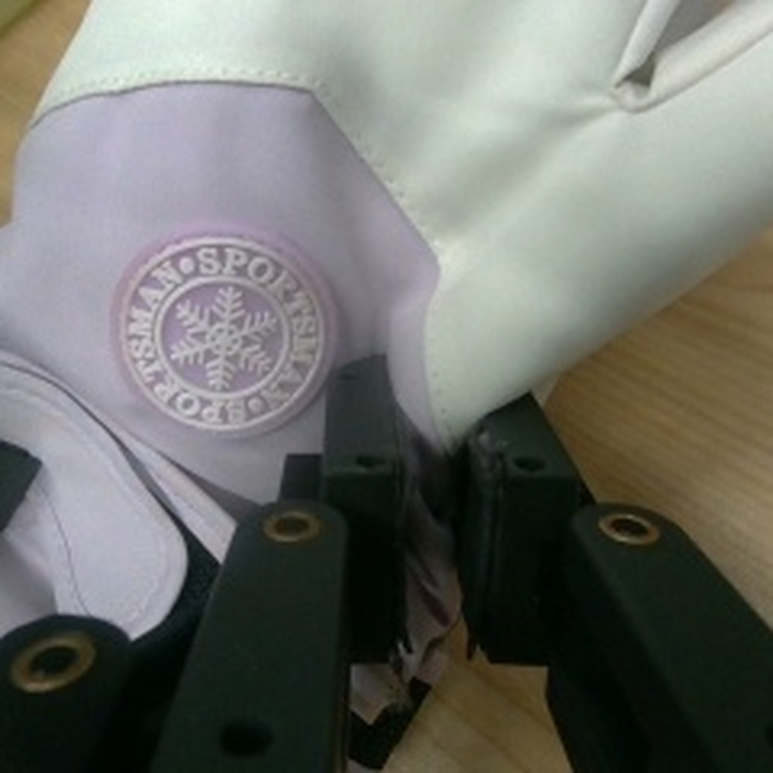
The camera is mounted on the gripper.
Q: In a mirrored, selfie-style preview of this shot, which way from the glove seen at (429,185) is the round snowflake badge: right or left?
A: Right.
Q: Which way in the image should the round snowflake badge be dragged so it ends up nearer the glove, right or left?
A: Right.
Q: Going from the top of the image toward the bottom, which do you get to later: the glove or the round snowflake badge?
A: The round snowflake badge.
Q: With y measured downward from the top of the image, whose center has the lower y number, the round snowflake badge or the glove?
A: The glove.
